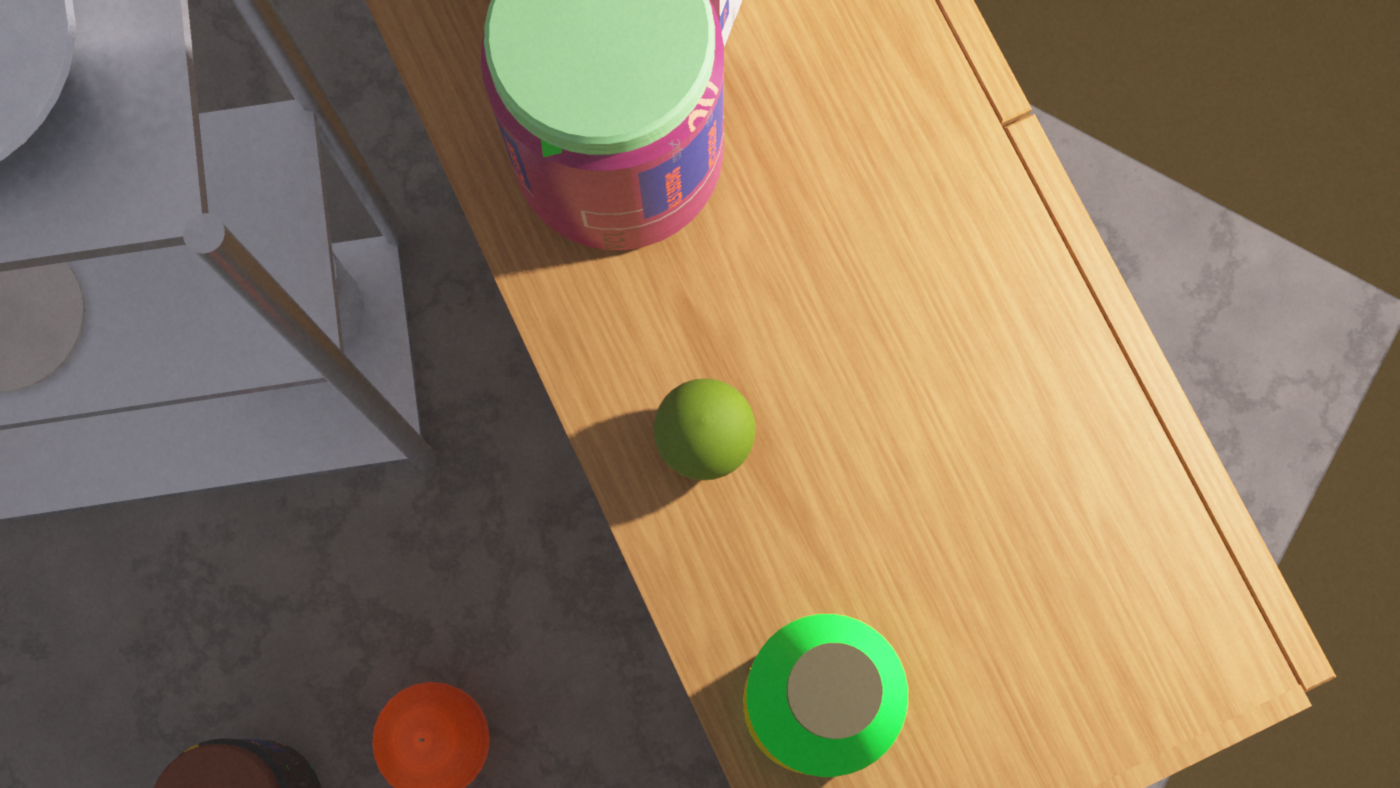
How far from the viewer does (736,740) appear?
704 millimetres

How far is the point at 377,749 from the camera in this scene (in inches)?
47.05

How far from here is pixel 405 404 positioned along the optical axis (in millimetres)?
1286

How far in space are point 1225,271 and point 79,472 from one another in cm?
83.0

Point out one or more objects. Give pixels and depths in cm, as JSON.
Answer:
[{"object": "bottle", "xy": [825, 696], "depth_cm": 57.1}, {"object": "jar", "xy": [609, 112], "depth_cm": 62.0}]

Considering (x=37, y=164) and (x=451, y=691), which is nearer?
(x=37, y=164)

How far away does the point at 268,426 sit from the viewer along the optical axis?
50.53 inches

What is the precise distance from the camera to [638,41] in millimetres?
625

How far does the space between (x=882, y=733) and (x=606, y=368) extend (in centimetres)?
20.6

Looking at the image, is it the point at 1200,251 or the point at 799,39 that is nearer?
the point at 799,39

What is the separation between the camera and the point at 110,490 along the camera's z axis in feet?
4.185

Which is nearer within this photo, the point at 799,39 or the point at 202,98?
the point at 799,39

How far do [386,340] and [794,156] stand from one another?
60.8 centimetres

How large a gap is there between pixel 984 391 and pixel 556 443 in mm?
602

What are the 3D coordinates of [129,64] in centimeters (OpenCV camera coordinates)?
(-23.5, -13.6, 74.9)

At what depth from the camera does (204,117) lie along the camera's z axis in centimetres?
103.6

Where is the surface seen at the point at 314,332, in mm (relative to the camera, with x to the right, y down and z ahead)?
(-191, -30, 898)

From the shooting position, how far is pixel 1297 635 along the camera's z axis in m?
0.709
